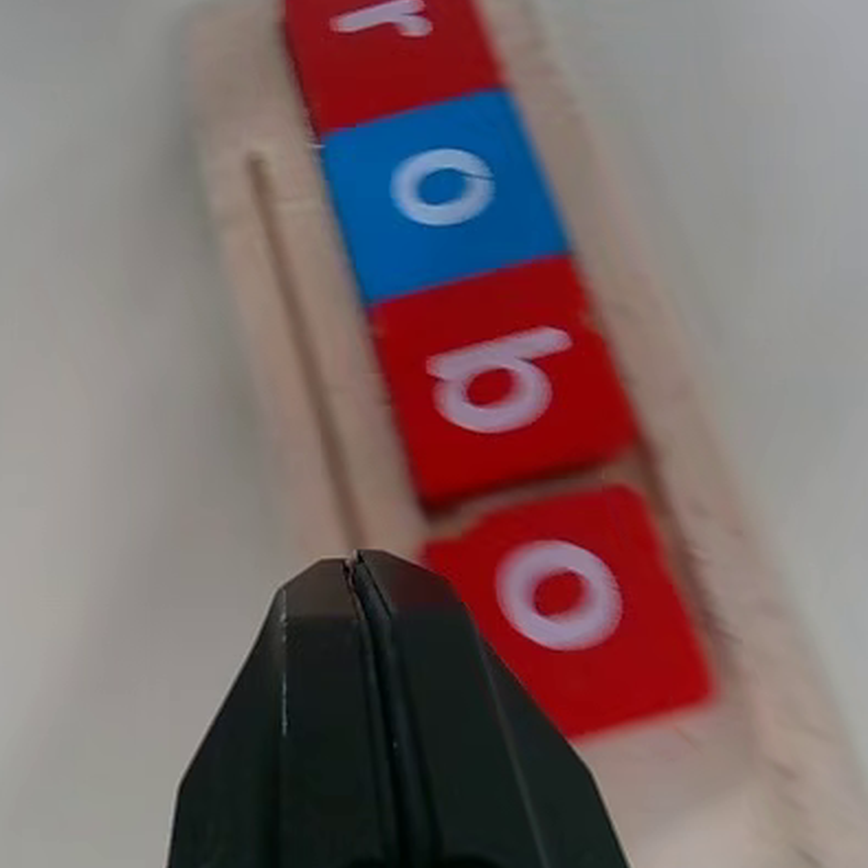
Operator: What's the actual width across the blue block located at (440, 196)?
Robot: approx. 29 mm
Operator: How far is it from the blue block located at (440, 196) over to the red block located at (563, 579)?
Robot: approx. 58 mm
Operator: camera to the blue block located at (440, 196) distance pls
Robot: approx. 125 mm
